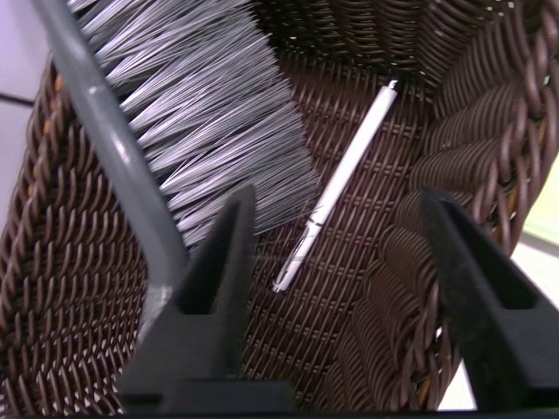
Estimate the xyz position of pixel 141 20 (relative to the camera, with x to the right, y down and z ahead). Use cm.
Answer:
(-4.5, -6.2, 12.7)

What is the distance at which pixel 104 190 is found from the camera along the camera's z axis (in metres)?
0.207

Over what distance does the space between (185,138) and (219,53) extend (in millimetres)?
32

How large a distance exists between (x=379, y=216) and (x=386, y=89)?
0.070 metres

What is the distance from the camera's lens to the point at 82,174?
0.192 m

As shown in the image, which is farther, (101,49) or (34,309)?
(34,309)

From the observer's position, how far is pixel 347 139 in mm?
216

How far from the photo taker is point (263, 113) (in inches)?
5.34

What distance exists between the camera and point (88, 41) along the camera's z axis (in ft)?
0.417

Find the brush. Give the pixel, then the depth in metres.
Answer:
(201,110), 0.132 metres

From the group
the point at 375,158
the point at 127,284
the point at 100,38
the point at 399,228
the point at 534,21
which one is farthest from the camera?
the point at 127,284

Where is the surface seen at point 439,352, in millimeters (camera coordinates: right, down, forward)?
(50, 44, 112)

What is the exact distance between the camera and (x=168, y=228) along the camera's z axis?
0.132m

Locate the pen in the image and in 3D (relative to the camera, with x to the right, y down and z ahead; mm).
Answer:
(339, 185), at (35, -14, 216)

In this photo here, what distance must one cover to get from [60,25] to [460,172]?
0.142 m

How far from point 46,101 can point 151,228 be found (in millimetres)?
83

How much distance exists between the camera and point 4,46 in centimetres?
16.2

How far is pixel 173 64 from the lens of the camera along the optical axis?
129mm

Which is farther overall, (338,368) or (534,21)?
(338,368)
